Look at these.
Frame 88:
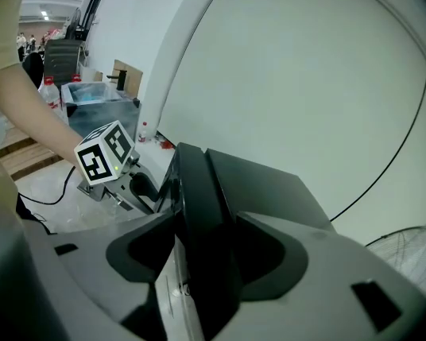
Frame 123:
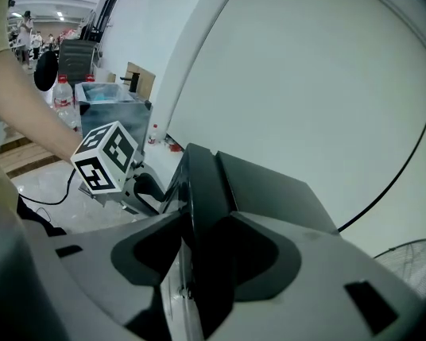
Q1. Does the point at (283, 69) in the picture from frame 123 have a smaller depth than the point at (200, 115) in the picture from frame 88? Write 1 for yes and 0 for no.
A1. 1

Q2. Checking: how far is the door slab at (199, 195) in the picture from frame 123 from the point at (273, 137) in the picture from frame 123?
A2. 75.9 centimetres.

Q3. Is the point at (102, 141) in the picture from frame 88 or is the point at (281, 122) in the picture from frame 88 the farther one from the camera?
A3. The point at (281, 122) in the picture from frame 88.

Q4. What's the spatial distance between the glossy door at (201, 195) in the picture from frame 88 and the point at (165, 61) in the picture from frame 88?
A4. 100.7 centimetres.

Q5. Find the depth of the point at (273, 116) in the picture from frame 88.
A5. 65.8 centimetres.

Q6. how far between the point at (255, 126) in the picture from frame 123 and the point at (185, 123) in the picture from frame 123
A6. 61.0 centimetres.

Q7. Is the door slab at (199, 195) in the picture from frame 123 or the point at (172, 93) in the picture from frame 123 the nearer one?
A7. The door slab at (199, 195) in the picture from frame 123.

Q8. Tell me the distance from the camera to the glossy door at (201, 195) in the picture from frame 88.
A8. 11.8 centimetres.

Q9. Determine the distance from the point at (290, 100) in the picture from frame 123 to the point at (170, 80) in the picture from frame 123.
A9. 86.2 centimetres.

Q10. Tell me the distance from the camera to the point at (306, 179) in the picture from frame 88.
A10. 72.4 centimetres.

